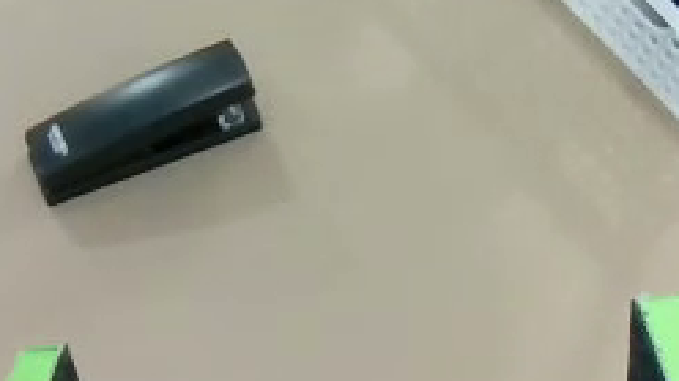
> wondering how long the black stapler @ (187, 105) is
a. 6.0 centimeters
b. 11.4 centimeters
c. 21.5 centimeters
d. 3.2 centimeters
b
> I want to know how far the black stapler @ (187, 105) is from the camera.
a. 47.9 centimeters
b. 16.0 centimeters
c. 27.7 centimeters
d. 82.8 centimeters
a
